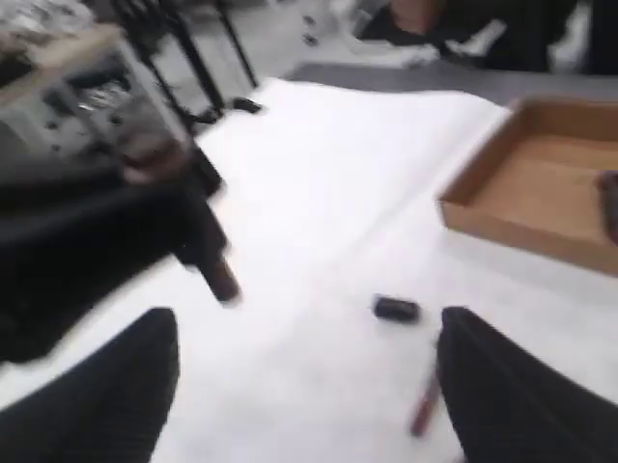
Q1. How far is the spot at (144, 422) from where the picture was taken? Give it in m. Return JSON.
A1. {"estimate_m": 0.098}

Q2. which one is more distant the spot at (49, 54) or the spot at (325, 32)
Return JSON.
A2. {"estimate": "spot at (325, 32)"}

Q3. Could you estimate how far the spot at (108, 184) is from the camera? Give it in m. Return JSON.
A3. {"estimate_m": 0.162}

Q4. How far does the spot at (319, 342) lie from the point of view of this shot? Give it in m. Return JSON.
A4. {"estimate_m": 0.388}

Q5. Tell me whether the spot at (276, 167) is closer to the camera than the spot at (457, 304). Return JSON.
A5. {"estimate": false}

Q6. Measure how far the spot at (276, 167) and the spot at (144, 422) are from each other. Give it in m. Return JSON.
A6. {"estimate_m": 0.520}

